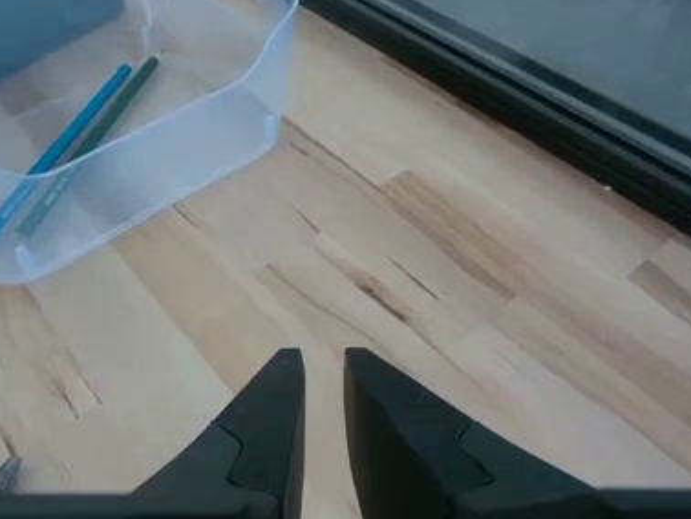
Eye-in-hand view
[request] How do I get my jaws over to the blue pencil at [57, 147]? Need all three directions. Reply in plain English.
[reply] Reaching the blue pencil at [57, 147] means the fingers travel 0.126 m to the left, 0.003 m up and 0.234 m forward.
